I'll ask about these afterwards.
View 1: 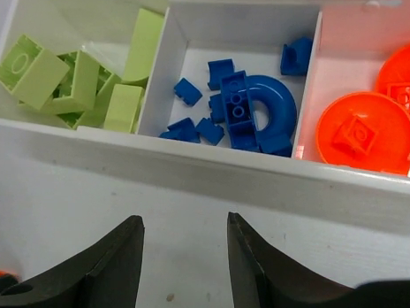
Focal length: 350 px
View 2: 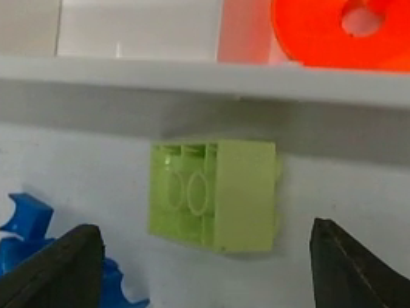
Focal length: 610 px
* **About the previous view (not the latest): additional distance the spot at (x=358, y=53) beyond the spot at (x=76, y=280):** 12.9 centimetres
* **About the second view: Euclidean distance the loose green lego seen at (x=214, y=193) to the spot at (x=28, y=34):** 9.3 centimetres
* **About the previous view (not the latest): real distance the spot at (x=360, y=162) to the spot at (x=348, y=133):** 1.6 centimetres
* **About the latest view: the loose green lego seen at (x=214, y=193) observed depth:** 18.2 centimetres
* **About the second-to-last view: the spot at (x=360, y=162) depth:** 18.1 centimetres
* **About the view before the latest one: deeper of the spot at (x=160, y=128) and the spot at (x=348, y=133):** the spot at (x=160, y=128)
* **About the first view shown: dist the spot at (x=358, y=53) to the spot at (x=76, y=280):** 19.4 centimetres
